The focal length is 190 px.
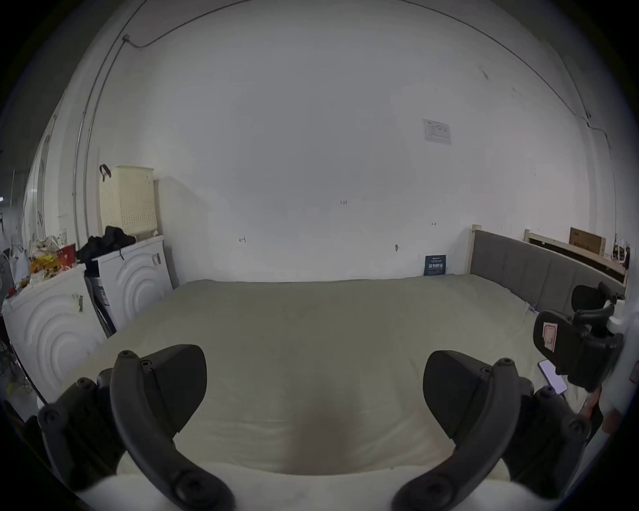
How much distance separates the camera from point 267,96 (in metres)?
0.95

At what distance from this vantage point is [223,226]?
1.17m

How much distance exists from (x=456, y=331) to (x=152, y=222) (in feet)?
5.98

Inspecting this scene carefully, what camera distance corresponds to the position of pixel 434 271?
1214 mm

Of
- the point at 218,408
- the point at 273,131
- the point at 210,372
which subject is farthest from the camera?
the point at 273,131

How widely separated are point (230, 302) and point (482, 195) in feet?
5.91

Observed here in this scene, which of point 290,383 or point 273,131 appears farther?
point 273,131

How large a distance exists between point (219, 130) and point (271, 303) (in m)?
1.15

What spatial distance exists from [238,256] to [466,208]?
5.290 feet

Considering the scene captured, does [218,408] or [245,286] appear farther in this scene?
[245,286]

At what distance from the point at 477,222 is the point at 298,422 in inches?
61.96

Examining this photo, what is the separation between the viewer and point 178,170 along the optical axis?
3.504ft

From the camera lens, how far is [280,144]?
104.1 cm

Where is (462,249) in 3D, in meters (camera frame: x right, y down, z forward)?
(1.035, -0.046, 1.169)

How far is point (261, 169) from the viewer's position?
1080 millimetres

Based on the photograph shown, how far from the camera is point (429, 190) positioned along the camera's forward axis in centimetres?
108.8

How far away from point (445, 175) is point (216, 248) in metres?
1.63

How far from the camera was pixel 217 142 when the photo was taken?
102.8cm

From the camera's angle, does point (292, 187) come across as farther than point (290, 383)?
Yes

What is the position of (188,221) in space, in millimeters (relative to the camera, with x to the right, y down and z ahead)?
(-922, -241, 1159)

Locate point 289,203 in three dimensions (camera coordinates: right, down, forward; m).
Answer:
(-0.176, -0.312, 1.128)

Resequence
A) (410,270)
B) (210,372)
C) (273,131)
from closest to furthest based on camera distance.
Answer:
1. (210,372)
2. (273,131)
3. (410,270)

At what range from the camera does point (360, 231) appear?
116.1 cm
